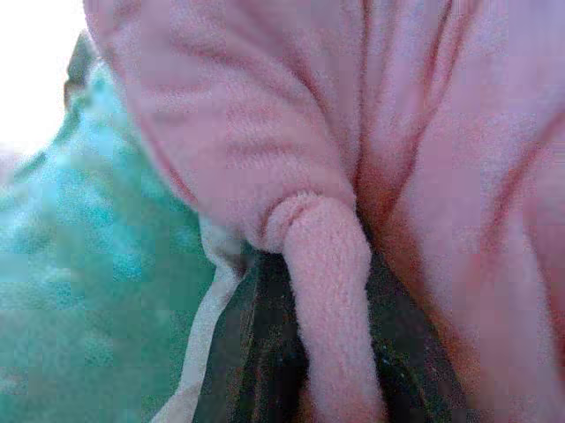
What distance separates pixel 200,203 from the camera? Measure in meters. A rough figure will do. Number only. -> 0.07
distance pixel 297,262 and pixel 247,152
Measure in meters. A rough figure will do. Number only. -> 0.02
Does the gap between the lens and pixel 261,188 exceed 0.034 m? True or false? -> True
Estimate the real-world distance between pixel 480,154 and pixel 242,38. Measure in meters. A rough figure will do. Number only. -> 0.06
